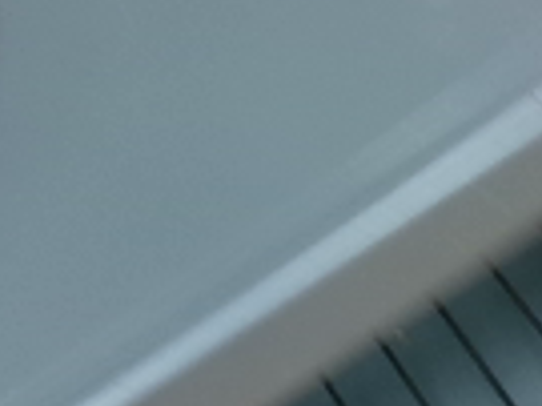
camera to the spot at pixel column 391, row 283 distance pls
Approximately 22.2 cm
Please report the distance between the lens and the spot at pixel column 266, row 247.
Approximately 21.9 cm
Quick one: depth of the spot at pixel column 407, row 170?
Approximately 21.9 cm
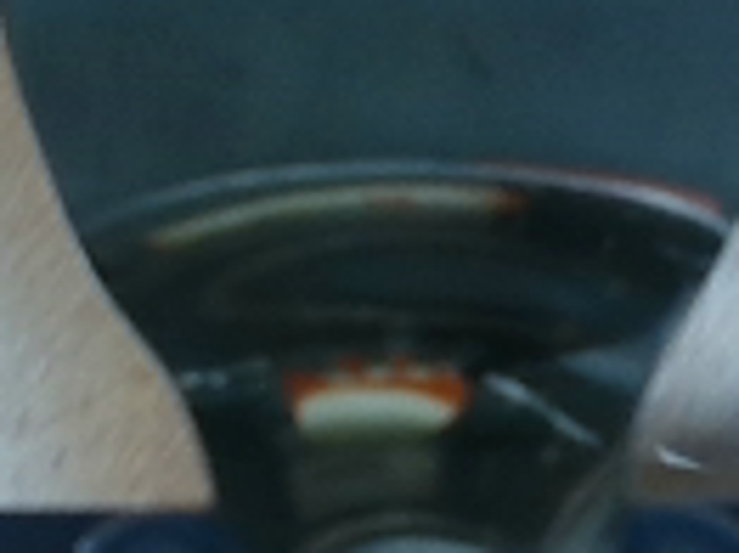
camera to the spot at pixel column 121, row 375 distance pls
Approximately 26.7 cm
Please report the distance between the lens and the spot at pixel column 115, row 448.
Approximately 26.7 cm
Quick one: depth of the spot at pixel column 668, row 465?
Approximately 26.8 cm
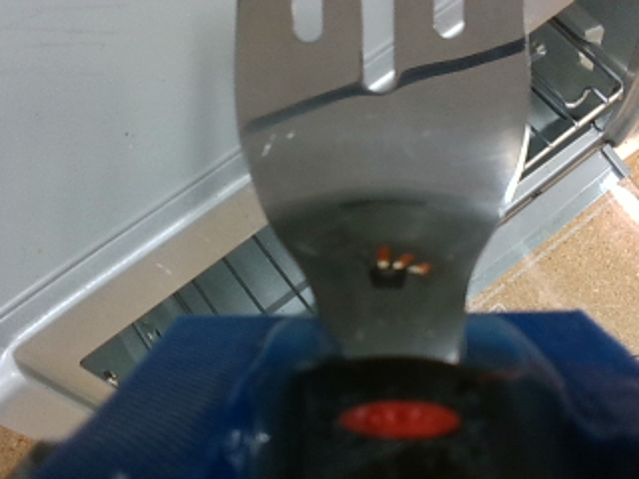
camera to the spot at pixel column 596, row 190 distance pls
Approximately 36.3 cm
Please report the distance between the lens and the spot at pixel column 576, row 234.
Approximately 42.6 cm
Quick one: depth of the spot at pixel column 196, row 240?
Approximately 18.7 cm
